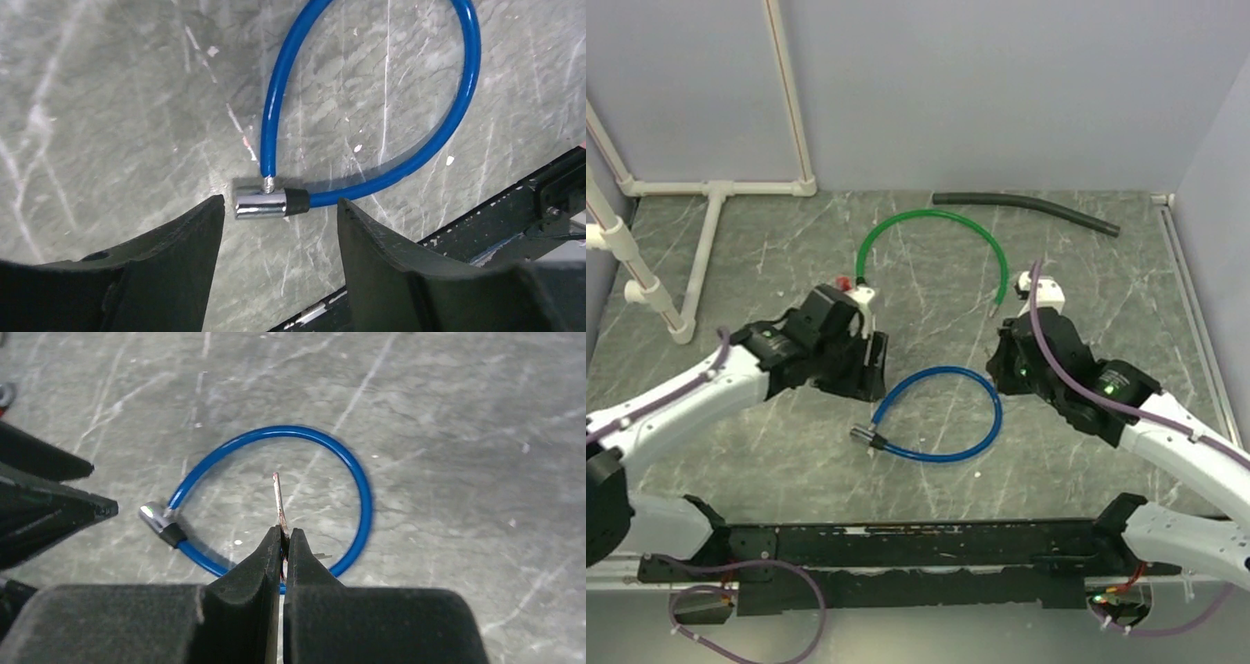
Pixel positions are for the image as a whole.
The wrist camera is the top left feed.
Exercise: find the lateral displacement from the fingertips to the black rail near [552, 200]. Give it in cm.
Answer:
31 centimeters to the right
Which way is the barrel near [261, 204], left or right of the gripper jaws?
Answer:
left
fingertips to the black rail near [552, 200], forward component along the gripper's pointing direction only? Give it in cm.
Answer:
about 11 centimeters
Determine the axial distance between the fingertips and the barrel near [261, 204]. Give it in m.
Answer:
about 0.04 meters
